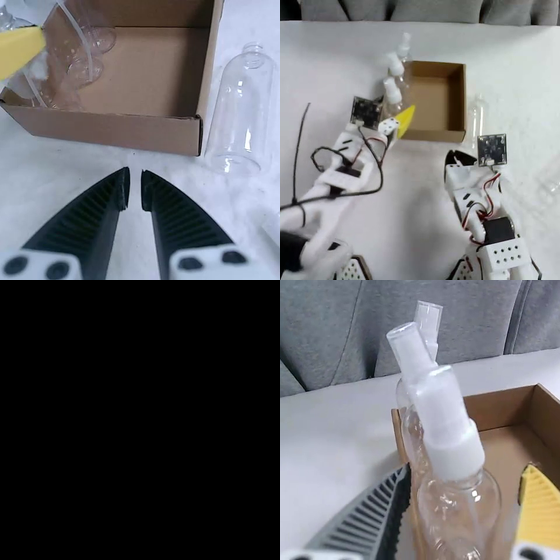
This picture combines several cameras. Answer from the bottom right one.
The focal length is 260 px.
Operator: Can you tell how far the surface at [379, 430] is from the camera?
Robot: Around 337 mm
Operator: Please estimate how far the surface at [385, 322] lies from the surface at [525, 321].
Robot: Around 232 mm
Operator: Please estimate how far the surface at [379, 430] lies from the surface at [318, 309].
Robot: Around 183 mm
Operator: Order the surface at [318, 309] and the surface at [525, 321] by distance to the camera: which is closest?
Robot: The surface at [318, 309]
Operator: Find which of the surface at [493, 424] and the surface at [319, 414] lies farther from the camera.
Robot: The surface at [319, 414]
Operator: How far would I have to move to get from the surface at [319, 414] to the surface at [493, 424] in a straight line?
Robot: Around 241 mm
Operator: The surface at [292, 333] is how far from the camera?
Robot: Around 374 mm
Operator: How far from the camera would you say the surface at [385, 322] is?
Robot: Around 393 mm
